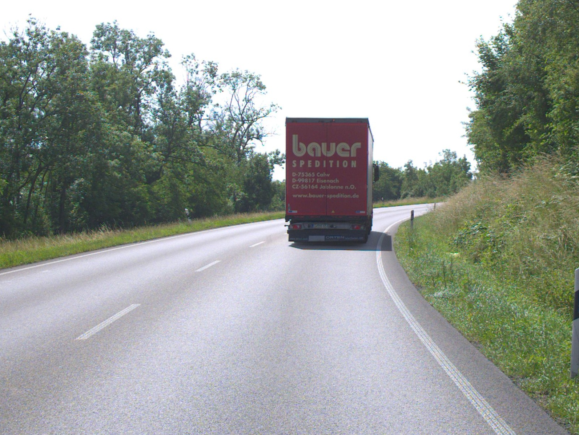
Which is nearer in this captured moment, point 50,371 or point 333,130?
point 50,371

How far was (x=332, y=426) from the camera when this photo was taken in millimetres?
8407

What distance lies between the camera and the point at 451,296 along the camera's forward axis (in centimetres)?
1836

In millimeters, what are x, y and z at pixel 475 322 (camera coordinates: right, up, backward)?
(2237, -1257, -15005)

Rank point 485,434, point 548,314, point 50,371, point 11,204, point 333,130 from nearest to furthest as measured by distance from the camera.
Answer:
point 485,434 < point 50,371 < point 548,314 < point 333,130 < point 11,204

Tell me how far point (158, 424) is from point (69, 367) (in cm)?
275

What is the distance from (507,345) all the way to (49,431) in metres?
5.63

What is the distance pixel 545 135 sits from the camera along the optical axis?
1626 inches

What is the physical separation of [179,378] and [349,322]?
16.7 ft

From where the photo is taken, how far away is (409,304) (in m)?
17.9

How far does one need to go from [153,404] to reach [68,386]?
1053 mm

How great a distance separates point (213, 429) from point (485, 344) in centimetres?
551

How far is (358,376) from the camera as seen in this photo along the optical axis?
10867mm

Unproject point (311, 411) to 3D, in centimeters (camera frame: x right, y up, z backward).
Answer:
(16, -139, -901)

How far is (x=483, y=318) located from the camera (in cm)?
1548

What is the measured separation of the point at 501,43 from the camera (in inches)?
1807

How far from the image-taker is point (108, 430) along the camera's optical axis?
27.1ft

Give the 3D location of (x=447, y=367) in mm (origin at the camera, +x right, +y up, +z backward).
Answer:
(1436, -1343, -11272)

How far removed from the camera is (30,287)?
67.6ft

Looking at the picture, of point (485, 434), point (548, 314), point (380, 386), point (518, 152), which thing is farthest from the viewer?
point (518, 152)

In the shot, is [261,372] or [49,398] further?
[261,372]

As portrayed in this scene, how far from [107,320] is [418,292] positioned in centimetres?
652

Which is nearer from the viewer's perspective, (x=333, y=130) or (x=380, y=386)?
(x=380, y=386)
